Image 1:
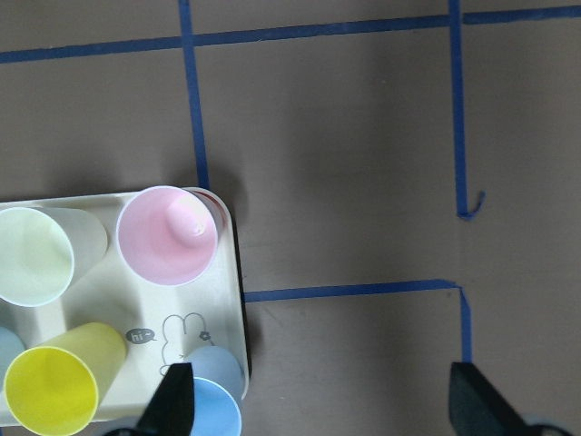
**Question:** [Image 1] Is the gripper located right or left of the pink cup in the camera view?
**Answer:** right

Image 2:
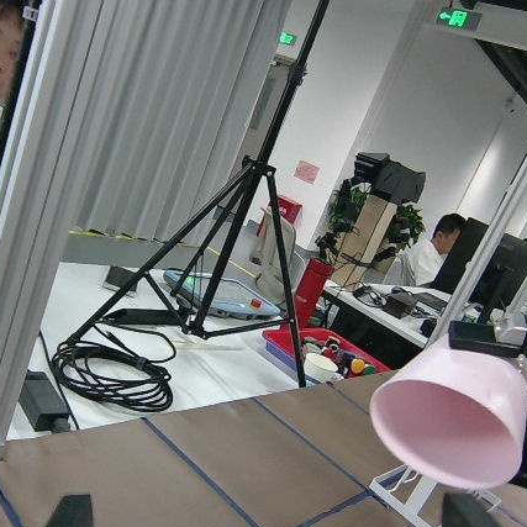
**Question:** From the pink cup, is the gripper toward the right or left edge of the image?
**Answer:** left

